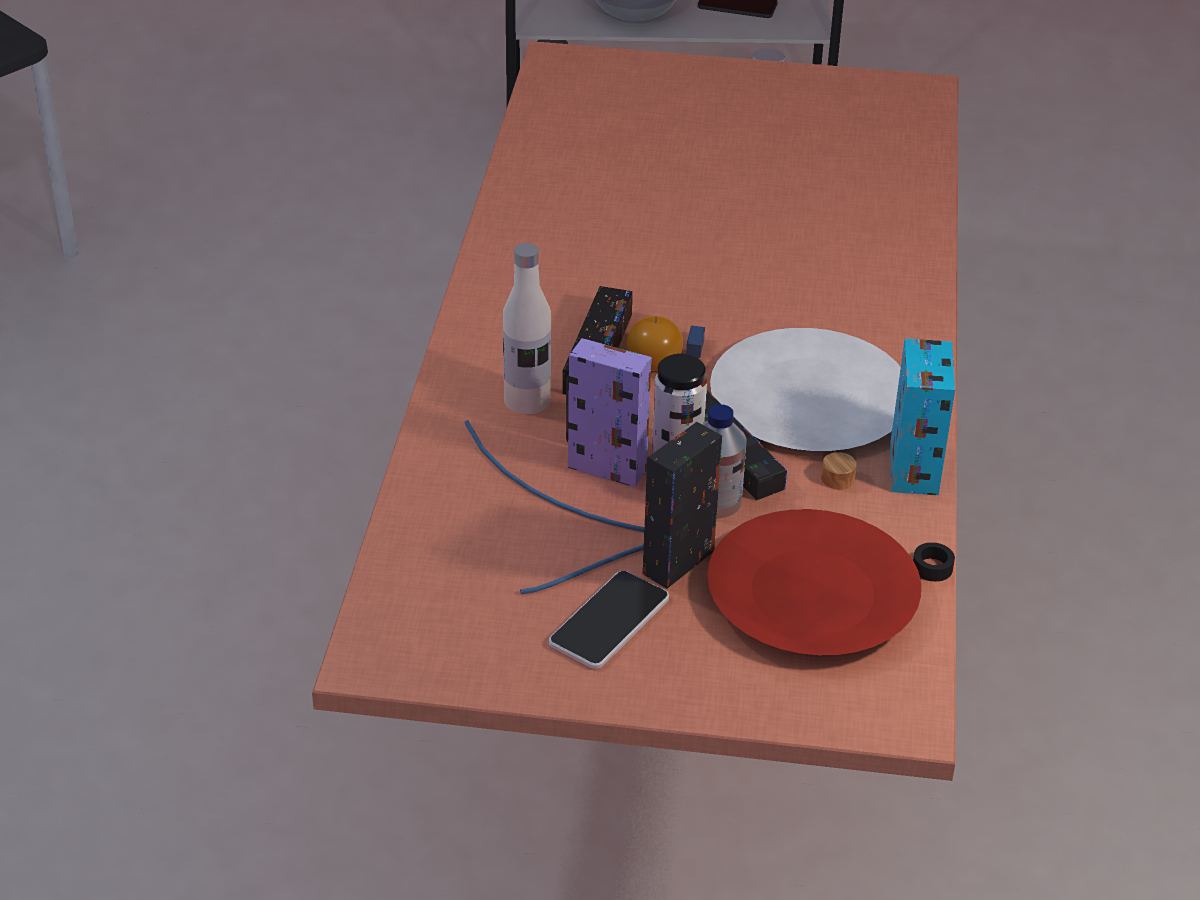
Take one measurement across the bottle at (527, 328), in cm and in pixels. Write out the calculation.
True size ≈ 5.8 cm
Edges: (503, 328), (550, 328)
Apparent size = 550 - 503 = 47 px
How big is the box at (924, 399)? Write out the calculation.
True size ≈ 18.9 cm
Edges: (912, 493), (933, 340)
Apparent size = sqrt((933 - 912)^2 + (493 - 340)^2) = 154 px
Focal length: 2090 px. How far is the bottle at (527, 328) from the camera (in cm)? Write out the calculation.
Distance from the camera = focal length * true size / apparent size = 2090 * 5.8 / 47 = 257.9 cm
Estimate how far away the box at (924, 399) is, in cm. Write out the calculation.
Distance from the camera = focal length * true size / apparent size = 2090 * 18.9 / 154 = 256.5 cm
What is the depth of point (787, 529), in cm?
247.8
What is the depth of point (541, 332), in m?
2.588
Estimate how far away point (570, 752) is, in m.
3.113
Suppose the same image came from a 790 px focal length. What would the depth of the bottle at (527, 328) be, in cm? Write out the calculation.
Distance from the camera = focal length * true size / apparent size = 790 * 5.8 / 47 = 97.5 cm
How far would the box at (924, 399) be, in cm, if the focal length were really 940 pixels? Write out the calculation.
Distance from the camera = focal length * true size / apparent size = 940 * 18.9 / 154 = 115.4 cm
